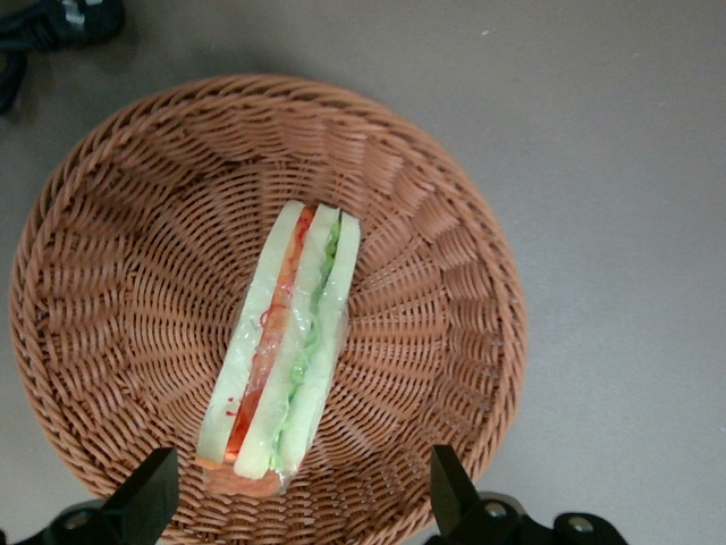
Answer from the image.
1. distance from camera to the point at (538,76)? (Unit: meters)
~0.267 m
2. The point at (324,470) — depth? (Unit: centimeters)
~30.8 cm
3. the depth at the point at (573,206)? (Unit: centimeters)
~28.3 cm
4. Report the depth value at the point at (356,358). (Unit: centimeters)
~28.8 cm
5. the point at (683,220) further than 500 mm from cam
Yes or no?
no
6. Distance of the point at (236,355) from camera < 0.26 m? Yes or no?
yes
